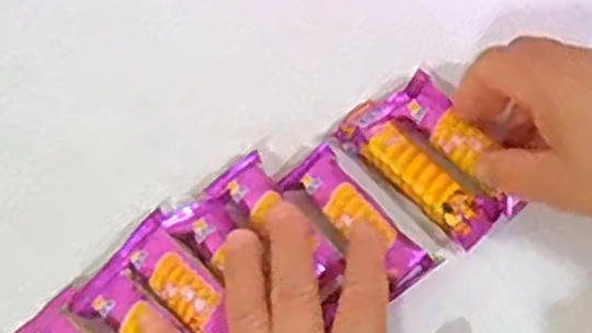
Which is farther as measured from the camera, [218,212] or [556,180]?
[218,212]

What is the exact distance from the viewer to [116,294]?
1.283 feet

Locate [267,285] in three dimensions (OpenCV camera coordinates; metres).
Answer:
(-0.012, 0.052, 0.375)

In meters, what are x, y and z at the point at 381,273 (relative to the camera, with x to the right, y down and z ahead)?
(0.038, 0.047, 0.372)

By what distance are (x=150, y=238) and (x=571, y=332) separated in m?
0.201

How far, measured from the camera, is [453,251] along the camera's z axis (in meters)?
0.404

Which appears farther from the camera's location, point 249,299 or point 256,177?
point 256,177

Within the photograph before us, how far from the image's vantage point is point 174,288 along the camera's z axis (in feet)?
1.278

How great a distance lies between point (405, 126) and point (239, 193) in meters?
0.088

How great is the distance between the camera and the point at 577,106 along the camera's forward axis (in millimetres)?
345

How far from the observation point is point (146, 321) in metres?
0.378

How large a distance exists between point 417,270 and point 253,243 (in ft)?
0.252

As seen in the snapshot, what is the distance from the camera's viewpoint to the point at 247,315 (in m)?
0.368

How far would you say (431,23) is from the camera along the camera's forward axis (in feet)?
1.635

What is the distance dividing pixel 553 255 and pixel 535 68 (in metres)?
0.093

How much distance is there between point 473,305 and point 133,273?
158 millimetres

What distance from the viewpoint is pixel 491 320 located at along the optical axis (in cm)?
38.7

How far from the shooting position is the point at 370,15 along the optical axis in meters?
0.495

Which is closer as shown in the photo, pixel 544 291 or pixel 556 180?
pixel 556 180

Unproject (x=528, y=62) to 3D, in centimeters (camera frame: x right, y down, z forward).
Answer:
(10.4, -4.7, 37.3)
